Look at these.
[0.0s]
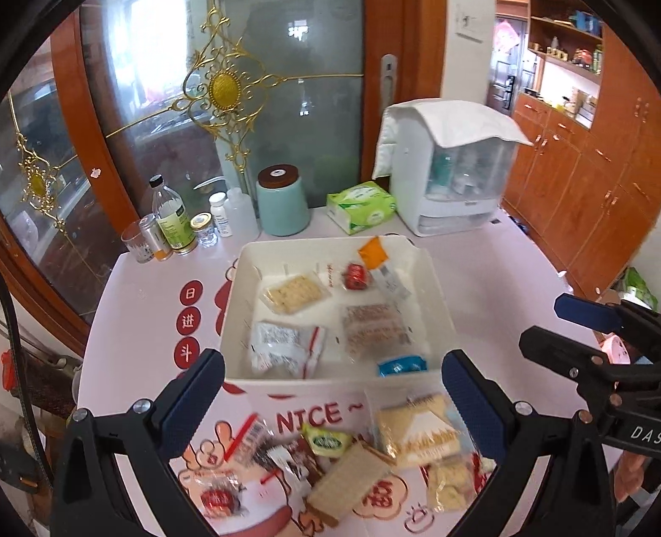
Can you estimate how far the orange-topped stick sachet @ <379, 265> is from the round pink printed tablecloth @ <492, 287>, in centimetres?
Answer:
26.4 cm
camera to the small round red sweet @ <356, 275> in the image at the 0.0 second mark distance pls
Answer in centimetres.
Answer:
44.6 cm
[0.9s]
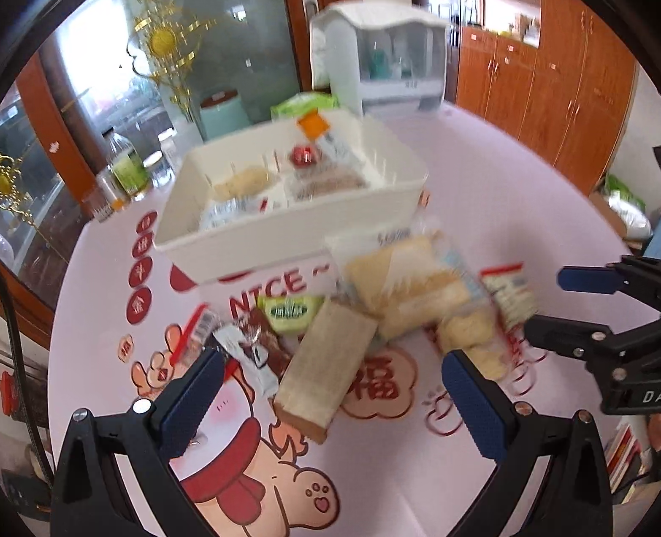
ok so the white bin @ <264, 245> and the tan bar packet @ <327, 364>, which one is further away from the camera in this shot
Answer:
the white bin
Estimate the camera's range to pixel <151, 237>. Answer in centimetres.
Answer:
38.4 cm
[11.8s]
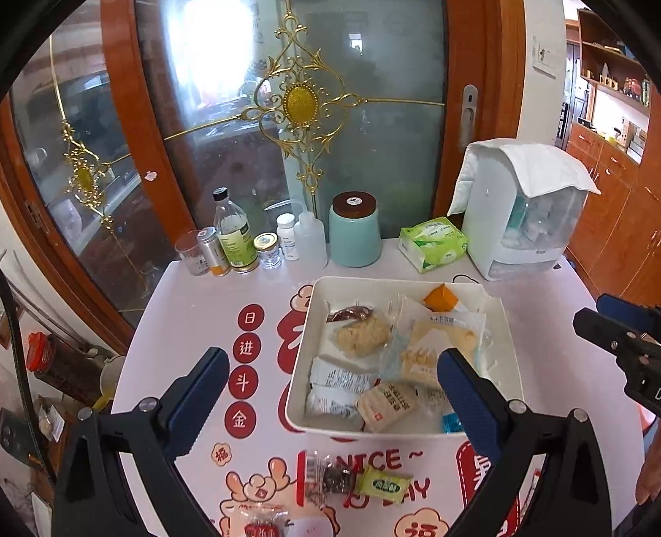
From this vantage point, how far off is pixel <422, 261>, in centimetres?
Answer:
50.7 cm
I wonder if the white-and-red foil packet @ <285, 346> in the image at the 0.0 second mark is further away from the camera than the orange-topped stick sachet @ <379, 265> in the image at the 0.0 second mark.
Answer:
no
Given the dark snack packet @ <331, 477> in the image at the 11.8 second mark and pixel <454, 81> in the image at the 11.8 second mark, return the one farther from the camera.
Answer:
pixel <454, 81> in the image at the 11.8 second mark
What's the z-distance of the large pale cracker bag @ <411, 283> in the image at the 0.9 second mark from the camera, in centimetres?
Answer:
24.6 cm
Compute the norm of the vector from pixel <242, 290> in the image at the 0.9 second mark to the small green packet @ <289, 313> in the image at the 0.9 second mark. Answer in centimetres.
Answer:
8.0 cm
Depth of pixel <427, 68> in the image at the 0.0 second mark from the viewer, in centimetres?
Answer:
42.1 cm
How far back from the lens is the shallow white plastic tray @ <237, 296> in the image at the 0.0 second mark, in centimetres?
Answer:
38.3 cm
